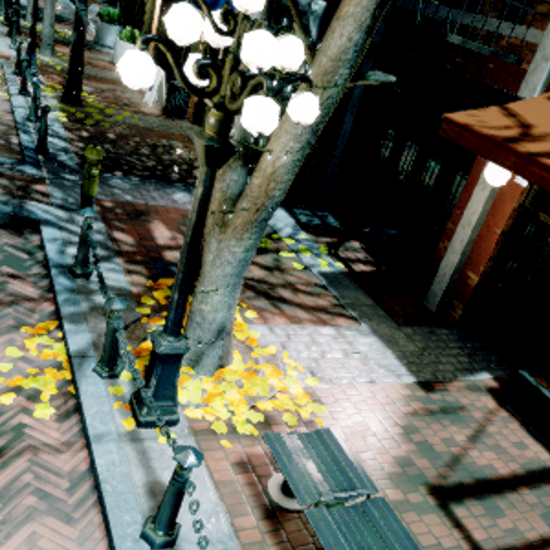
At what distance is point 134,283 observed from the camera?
762 cm

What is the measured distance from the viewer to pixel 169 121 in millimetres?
15820

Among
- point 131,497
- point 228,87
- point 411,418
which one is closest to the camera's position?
point 228,87

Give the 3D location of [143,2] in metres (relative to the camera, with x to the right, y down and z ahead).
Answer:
(-4.69, -9.74, 22.20)

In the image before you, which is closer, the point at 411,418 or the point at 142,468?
the point at 142,468

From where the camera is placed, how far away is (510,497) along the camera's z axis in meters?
5.74

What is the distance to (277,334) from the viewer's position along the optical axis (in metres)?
7.39

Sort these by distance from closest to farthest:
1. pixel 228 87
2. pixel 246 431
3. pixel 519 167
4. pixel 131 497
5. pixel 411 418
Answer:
pixel 228 87
pixel 131 497
pixel 246 431
pixel 519 167
pixel 411 418

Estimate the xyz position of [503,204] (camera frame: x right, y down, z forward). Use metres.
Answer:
(3.35, -1.00, 8.56)

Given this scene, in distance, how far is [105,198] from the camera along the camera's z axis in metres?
9.83

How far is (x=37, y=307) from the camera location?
6755mm

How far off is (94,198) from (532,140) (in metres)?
6.25

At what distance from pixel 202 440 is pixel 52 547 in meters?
1.58

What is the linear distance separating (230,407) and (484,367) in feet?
13.6

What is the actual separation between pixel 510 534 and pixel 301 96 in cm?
433

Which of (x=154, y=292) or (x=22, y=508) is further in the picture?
(x=154, y=292)

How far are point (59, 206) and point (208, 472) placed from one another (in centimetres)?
559

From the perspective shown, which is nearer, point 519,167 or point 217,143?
point 217,143

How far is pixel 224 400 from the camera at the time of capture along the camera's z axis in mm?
5874

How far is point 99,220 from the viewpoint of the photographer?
899 centimetres

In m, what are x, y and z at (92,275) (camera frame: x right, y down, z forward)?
(-2.26, 0.04, 7.44)

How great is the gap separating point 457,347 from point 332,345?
2167mm

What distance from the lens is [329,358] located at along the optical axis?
23.6ft
